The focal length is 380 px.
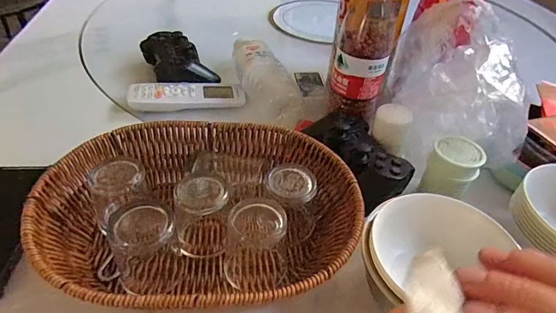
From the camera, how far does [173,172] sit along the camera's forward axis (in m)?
0.41

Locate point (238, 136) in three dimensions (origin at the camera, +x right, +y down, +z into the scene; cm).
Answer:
(-4.2, -2.1, 40.8)

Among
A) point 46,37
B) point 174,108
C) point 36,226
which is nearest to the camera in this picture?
point 36,226

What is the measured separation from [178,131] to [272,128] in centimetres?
9.9

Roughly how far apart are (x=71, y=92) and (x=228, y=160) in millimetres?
534

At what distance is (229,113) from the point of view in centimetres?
53.5

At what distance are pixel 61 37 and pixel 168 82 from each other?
358mm

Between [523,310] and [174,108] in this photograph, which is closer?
[523,310]

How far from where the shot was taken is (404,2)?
0.47 metres

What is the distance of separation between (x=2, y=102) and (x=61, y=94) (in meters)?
0.12

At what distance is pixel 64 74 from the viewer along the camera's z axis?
2.481 feet

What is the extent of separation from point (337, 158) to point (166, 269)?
0.19 metres

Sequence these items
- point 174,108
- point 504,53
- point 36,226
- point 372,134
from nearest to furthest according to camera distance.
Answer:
point 36,226
point 504,53
point 372,134
point 174,108

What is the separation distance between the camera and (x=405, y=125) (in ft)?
1.42

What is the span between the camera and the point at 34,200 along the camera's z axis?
1.007 ft

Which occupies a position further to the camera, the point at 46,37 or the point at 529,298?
the point at 46,37

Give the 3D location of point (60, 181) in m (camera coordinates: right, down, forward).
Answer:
(-0.194, 0.022, 0.336)

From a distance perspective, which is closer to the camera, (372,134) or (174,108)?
(372,134)

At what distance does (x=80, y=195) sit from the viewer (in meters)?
0.35

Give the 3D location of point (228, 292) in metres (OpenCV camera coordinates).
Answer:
(-0.042, 0.114, 0.319)

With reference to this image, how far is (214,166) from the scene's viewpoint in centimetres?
40.8

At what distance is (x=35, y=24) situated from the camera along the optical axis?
0.70 meters

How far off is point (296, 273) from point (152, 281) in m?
0.12
